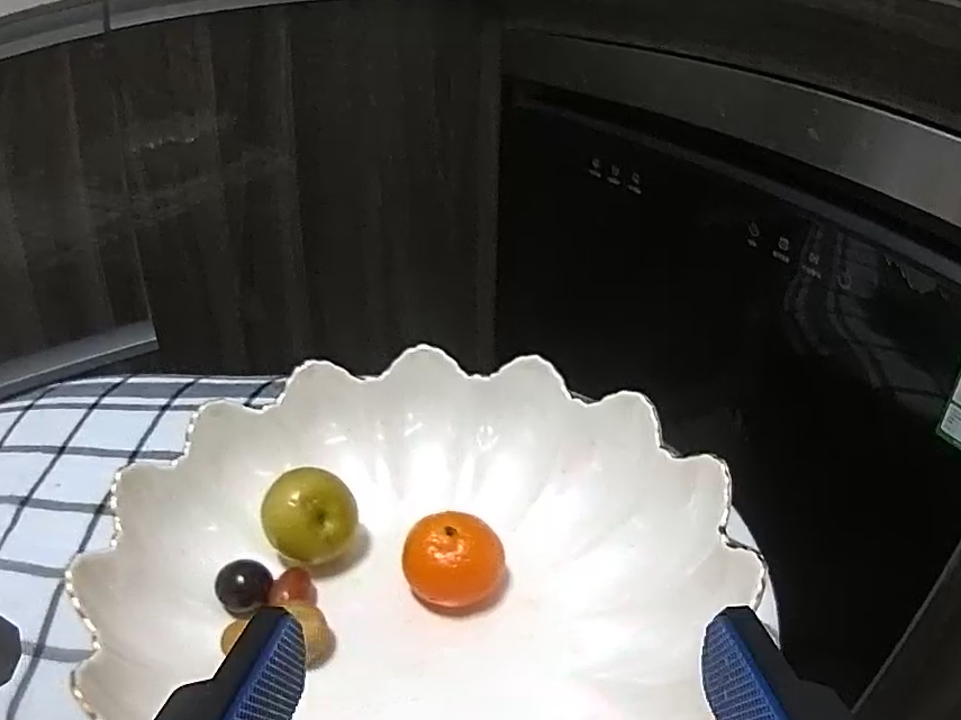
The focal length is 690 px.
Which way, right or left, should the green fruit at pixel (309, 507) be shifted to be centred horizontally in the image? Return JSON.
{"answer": "right"}
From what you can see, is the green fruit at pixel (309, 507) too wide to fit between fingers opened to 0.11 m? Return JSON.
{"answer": false}
